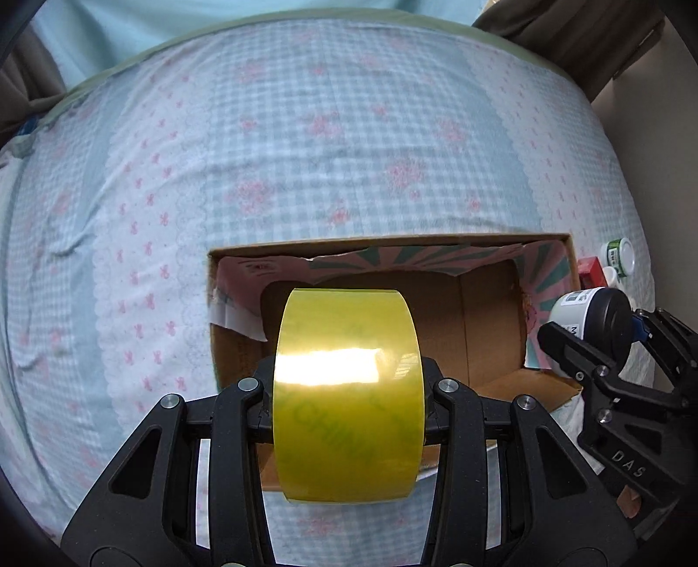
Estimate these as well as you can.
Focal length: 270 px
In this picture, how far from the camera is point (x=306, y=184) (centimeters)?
about 27.3 centimeters
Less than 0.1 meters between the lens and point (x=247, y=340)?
nope
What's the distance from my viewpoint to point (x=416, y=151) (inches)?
about 11.6 inches
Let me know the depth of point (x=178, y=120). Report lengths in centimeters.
about 26.8 centimeters
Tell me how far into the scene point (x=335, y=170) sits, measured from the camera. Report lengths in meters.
about 0.279 meters
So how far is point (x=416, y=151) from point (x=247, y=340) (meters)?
about 0.271 meters
